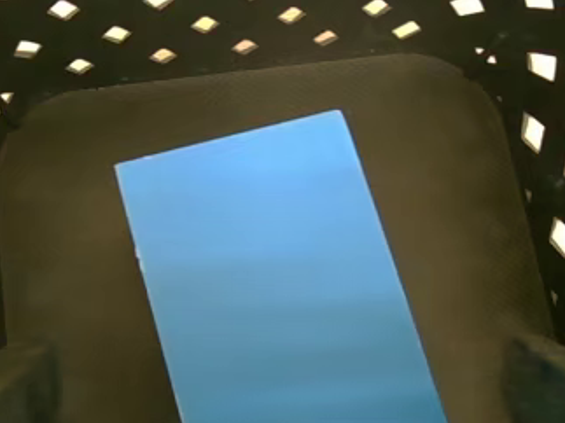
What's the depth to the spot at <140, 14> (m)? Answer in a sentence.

The spot at <140, 14> lies at roughly 0.14 metres from the camera.

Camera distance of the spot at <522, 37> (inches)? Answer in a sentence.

The distance from the camera to the spot at <522, 37> is 6 inches.

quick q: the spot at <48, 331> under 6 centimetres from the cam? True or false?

False.

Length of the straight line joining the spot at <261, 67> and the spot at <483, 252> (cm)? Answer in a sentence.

The distance of the spot at <261, 67> from the spot at <483, 252> is about 7 centimetres.

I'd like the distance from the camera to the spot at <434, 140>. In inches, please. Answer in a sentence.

The spot at <434, 140> appears at a camera distance of 7 inches.

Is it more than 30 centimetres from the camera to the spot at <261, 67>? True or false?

False.

